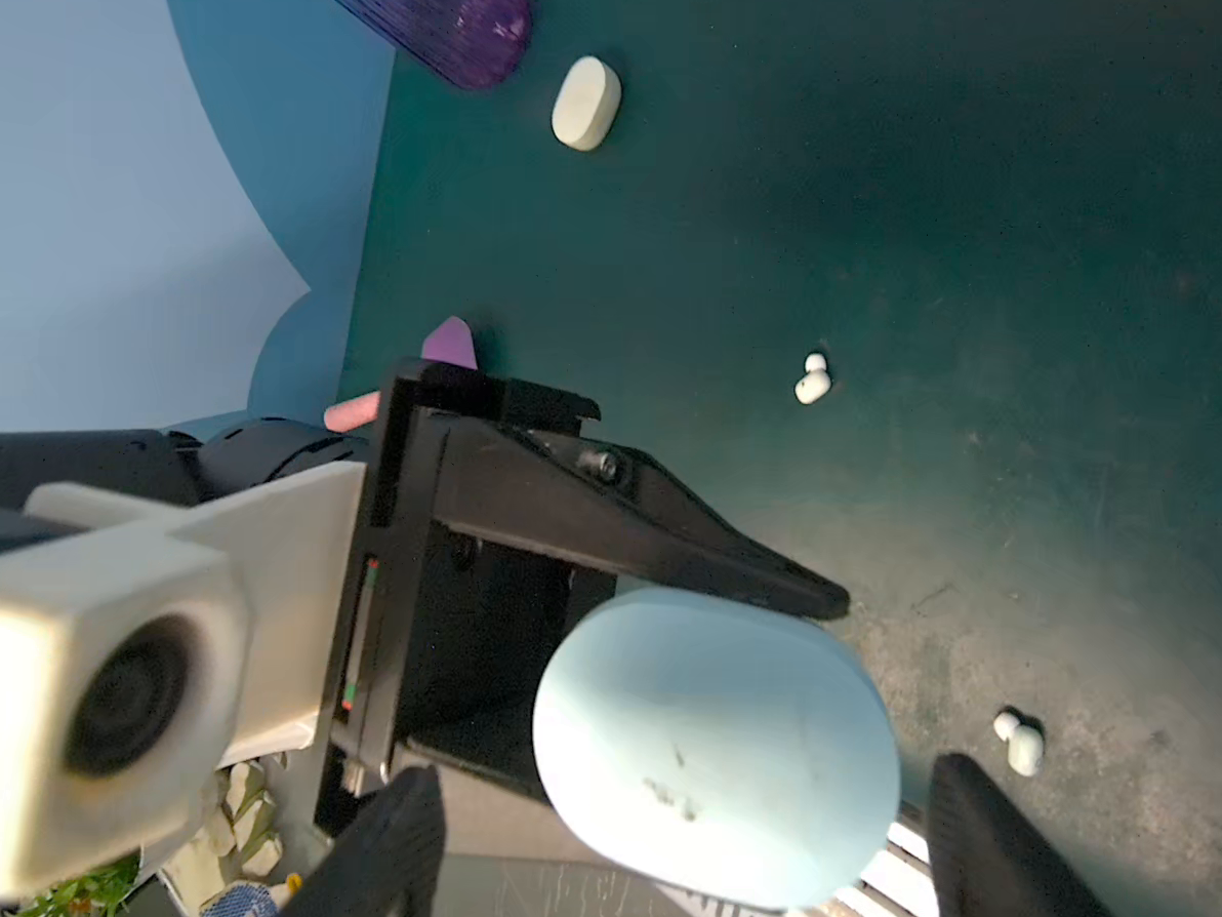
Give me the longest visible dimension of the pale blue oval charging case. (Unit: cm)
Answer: around 6.0 centimetres
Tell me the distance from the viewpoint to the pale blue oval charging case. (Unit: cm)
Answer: around 10.8 centimetres
